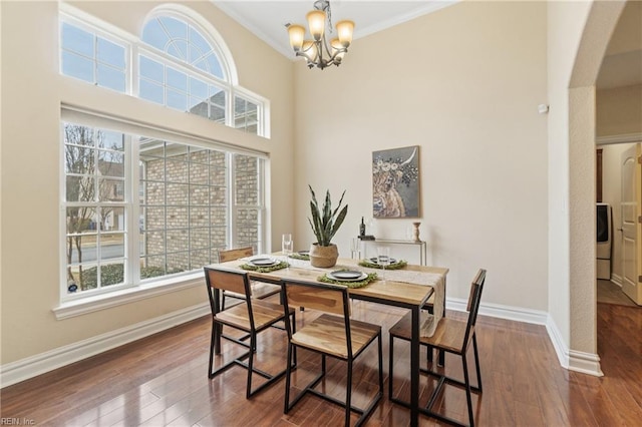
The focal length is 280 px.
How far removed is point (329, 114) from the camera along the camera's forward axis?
4512 millimetres

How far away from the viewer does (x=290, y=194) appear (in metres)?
4.83

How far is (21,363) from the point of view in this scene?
2.09 meters

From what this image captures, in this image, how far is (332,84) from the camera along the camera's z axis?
4473 millimetres

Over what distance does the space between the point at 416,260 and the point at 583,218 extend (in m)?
1.85

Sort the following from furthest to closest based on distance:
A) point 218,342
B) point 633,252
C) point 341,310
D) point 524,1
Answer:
point 633,252 → point 524,1 → point 218,342 → point 341,310

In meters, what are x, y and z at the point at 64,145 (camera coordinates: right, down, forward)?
(-2.23, -0.59, 2.45)

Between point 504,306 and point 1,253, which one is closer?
point 1,253

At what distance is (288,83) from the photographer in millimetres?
4797

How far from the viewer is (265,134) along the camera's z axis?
443cm

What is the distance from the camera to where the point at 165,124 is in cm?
298

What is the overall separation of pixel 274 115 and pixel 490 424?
4361 mm

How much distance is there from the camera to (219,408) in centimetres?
180

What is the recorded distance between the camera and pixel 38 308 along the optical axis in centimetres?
219

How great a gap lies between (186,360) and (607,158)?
670 cm

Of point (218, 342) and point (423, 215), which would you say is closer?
point (218, 342)

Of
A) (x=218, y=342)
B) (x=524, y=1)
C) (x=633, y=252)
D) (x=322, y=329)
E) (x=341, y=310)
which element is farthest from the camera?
(x=633, y=252)

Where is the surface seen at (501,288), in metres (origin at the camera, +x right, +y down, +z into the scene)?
(2.11, 0.88, 3.31)

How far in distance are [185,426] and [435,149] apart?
3682mm

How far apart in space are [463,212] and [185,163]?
3.47 m

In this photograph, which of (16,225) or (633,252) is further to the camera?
(633,252)

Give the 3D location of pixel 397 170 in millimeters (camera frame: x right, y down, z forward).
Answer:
(1057, -587, 3883)

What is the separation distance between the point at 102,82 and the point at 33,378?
2.52m
